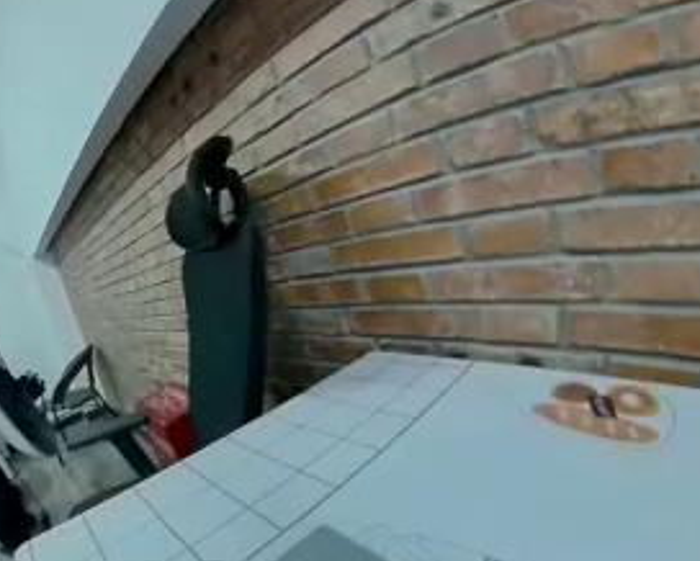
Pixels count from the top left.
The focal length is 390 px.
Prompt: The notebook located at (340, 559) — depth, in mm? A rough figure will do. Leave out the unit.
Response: 244

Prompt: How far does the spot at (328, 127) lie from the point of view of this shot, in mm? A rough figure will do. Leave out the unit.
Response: 671

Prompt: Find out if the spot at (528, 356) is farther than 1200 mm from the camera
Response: No

